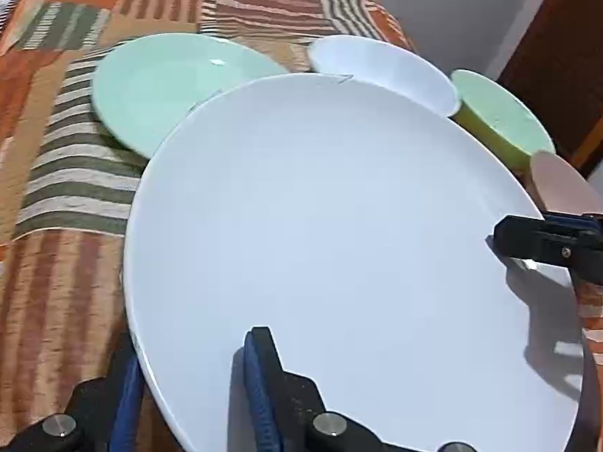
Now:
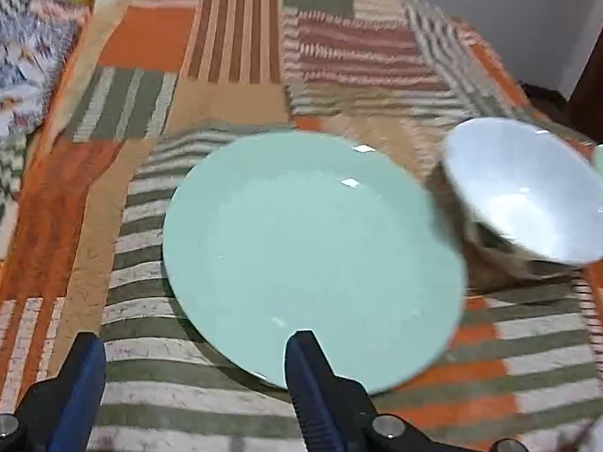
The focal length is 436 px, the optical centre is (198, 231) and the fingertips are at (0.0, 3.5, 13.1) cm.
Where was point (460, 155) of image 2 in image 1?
[326, 55]
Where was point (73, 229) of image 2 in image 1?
[22, 96]
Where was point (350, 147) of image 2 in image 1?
[241, 47]
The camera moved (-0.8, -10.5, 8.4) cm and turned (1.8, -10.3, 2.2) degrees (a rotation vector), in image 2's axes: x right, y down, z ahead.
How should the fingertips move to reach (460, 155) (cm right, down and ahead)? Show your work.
Match in image 1: (326, 55)
Lens distortion: too large to triangulate
Depth: about 26.8 cm
Right of the camera: about 18.8 cm
Down from the camera: about -5.4 cm
Offset = (right, down, depth) - fingertips = (18.8, -5.4, 26.8) - (0.0, 3.5, 13.1) = (18.8, -8.9, 13.7) cm
Would the fingertips close on that exact spot? no
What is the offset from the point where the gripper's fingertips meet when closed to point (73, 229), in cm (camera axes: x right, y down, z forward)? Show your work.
Match in image 1: (22, 96)
Lens distortion: too large to triangulate
Depth: about 30.8 cm
Right of the camera: about -9.1 cm
Down from the camera: about -0.2 cm
Offset = (right, down, depth) - fingertips = (-9.1, -0.2, 30.8) - (0.0, 3.5, 13.1) = (-9.1, -3.7, 17.7) cm
Would the fingertips close on that exact spot? no
